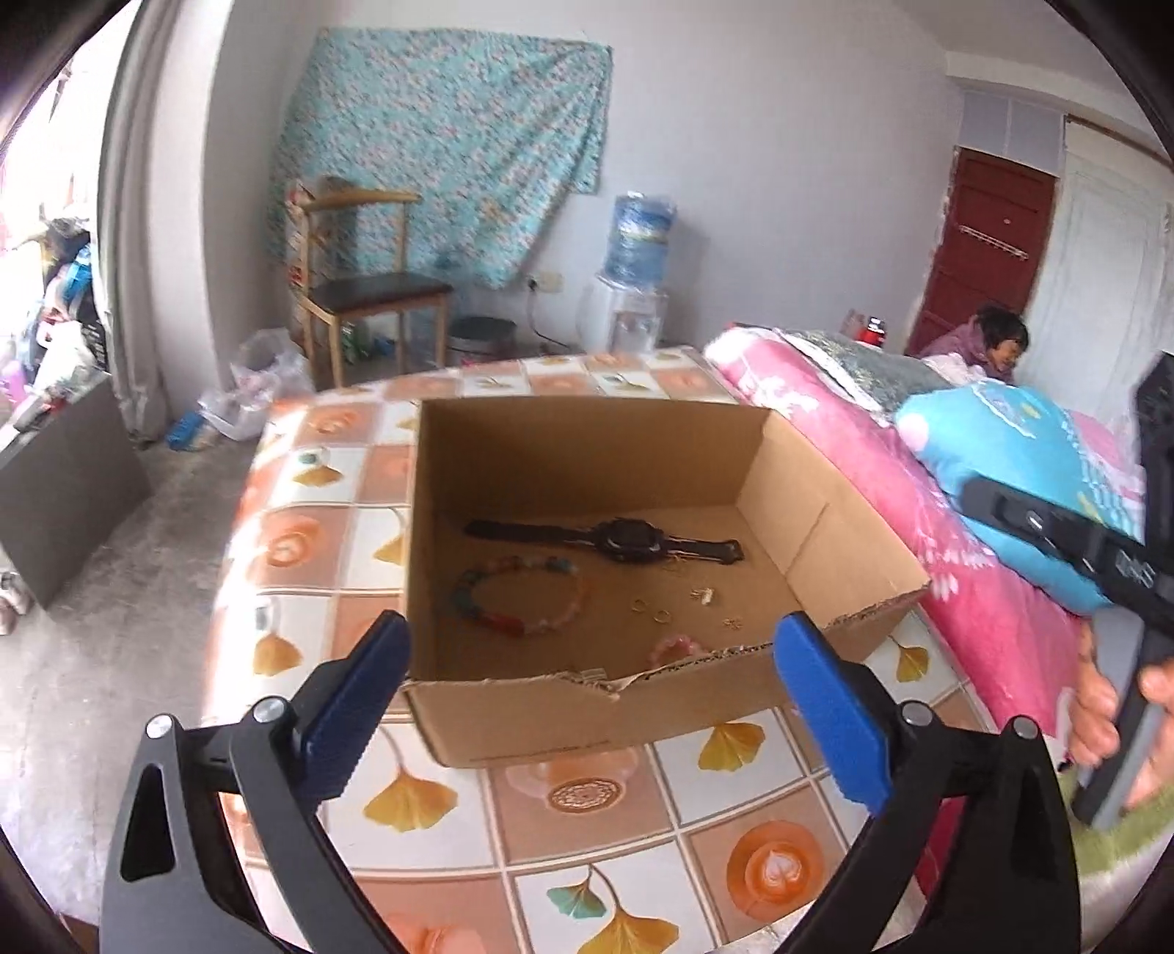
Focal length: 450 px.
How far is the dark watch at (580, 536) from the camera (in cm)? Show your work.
Physical size: about 22.3 cm
Endpoints: (465, 528), (741, 549)
Apparent size = sqrt((741 - 465)^2 + (549 - 528)^2) = 277 px
Depth = focal length * physical size / apparent size = 450 * 22.3 / 277 = 36.2 cm
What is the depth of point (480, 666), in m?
0.251
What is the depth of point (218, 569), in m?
0.707
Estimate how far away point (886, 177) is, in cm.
160.7
